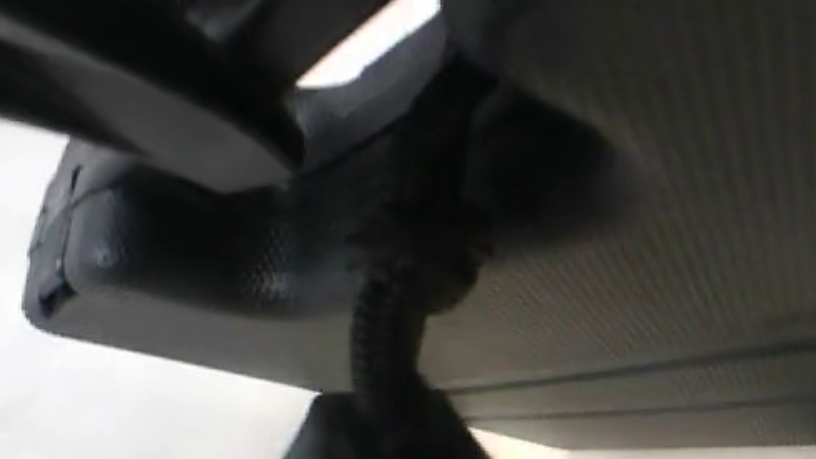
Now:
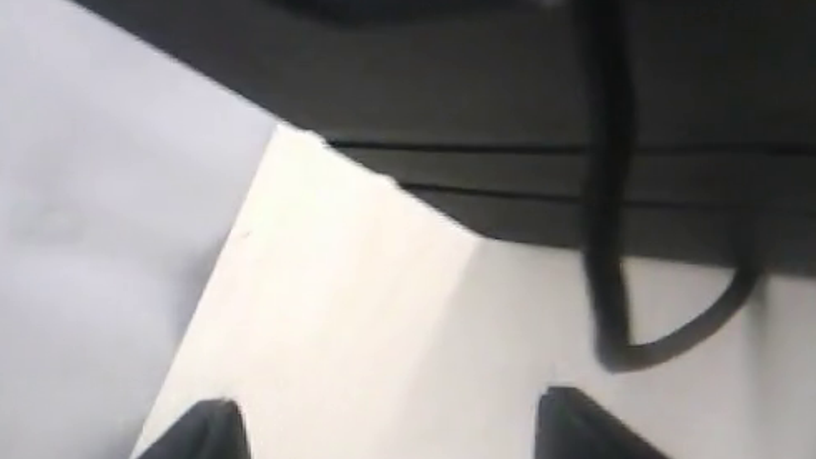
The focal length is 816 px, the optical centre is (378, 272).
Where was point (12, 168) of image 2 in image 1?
out of view
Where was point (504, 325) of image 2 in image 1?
out of view
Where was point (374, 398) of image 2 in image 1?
out of view
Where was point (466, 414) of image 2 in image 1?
out of view
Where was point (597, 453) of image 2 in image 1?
on the gripper
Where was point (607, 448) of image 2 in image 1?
on the gripper
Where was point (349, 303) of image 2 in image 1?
out of view
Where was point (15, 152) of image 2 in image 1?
out of view
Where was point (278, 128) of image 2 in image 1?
hidden
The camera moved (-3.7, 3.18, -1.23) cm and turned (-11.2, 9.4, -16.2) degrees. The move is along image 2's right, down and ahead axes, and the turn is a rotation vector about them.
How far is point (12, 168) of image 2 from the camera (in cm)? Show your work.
Match in image 1: out of view, so can't triangulate
Depth by eye ≈ 43.6 cm
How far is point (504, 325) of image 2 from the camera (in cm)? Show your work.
Match in image 1: out of view, so can't triangulate
Depth by eye ≈ 34.3 cm
